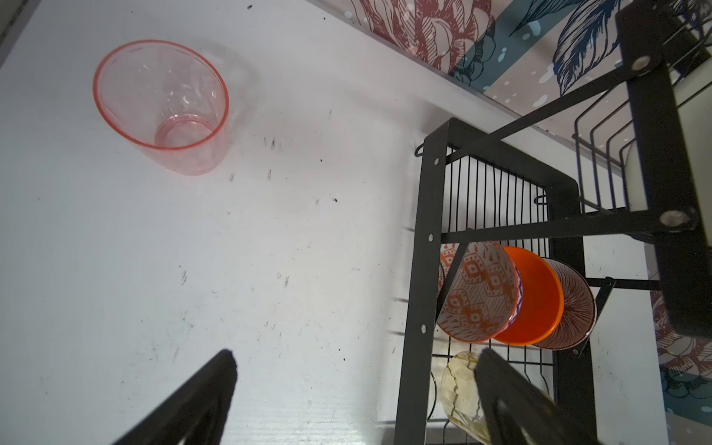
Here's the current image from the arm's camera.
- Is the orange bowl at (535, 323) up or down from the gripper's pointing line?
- down
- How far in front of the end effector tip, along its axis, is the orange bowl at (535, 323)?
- 14.2 centimeters
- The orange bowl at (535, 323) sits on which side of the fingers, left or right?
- right
